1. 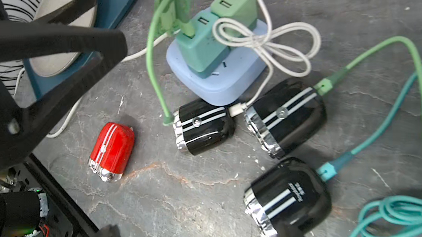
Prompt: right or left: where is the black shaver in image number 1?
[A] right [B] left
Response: A

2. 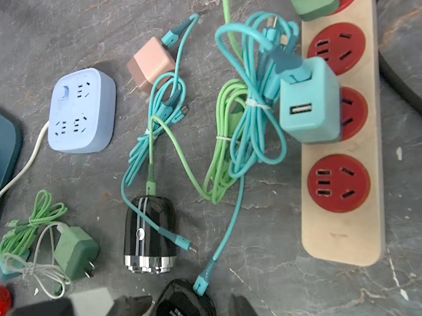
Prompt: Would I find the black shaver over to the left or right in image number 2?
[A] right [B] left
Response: B

